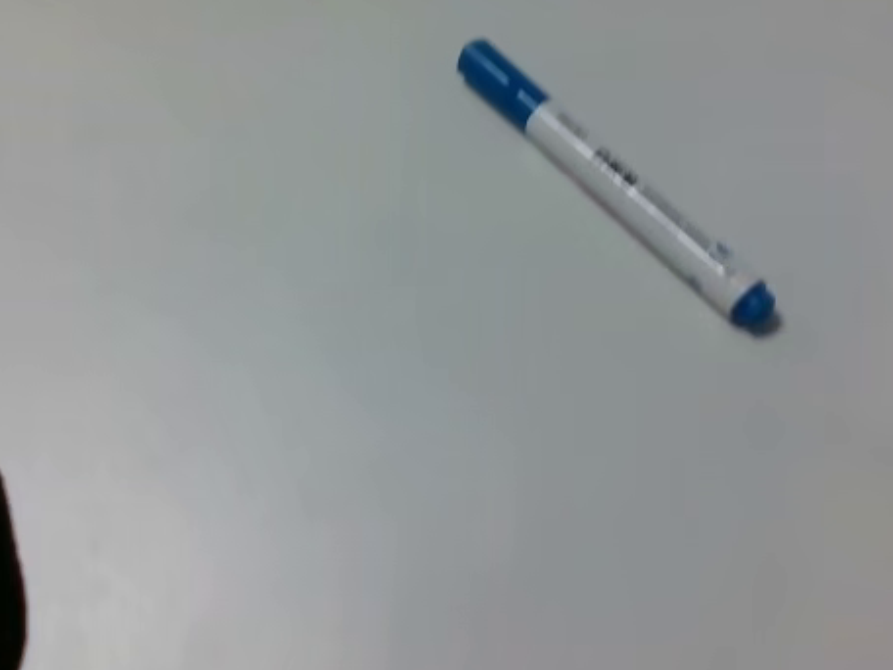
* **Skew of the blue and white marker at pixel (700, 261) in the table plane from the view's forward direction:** 41 degrees
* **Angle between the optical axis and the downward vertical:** 27 degrees
